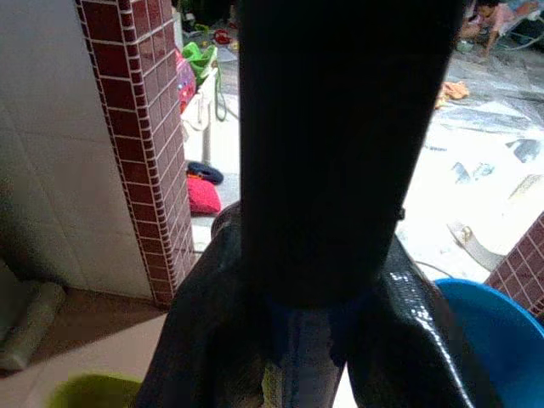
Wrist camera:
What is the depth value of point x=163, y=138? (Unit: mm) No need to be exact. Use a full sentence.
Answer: The camera sees point x=163, y=138 at a depth of 651 mm.
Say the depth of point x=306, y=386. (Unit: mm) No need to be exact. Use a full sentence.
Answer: In camera coordinates, point x=306, y=386 has a depth of 75 mm.
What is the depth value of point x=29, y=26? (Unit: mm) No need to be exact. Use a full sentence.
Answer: Point x=29, y=26 appears at a camera distance of 489 mm.
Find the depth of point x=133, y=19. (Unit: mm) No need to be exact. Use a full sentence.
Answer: The photo places point x=133, y=19 at a depth of 474 mm.
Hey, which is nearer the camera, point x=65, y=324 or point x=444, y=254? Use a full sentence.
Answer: Of the two, point x=65, y=324 and point x=444, y=254, the one nearest the camera is point x=65, y=324.
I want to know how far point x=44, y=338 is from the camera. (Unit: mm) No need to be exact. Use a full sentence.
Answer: In camera coordinates, point x=44, y=338 has a depth of 844 mm.
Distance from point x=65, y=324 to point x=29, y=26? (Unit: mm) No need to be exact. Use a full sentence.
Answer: Point x=65, y=324 lies at a distance from point x=29, y=26 of about 703 mm.
